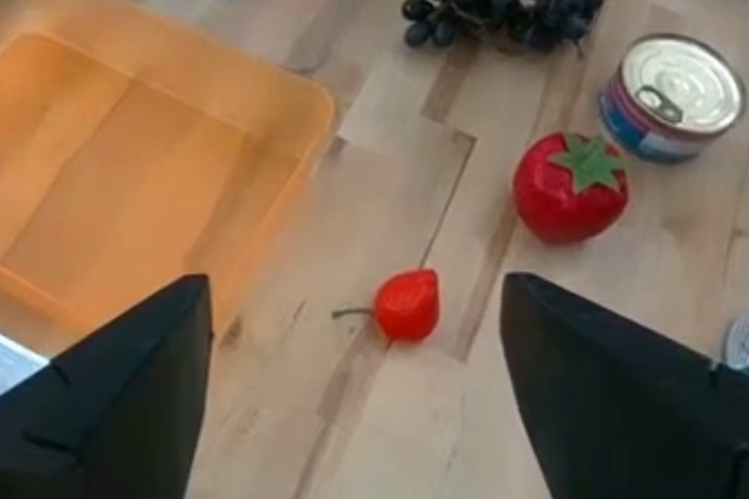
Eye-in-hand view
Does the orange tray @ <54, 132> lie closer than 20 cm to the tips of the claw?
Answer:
No.
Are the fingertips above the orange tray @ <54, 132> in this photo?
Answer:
No.
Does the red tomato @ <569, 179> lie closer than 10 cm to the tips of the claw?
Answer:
No.
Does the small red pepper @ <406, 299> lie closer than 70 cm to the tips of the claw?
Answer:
Yes.
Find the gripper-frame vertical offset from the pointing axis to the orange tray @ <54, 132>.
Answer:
Down by 8.2 cm.
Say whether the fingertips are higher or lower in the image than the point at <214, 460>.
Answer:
Higher.
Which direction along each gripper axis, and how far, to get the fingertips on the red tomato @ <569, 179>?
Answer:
Right by 14.7 cm, down by 9.0 cm, forward by 29.4 cm.
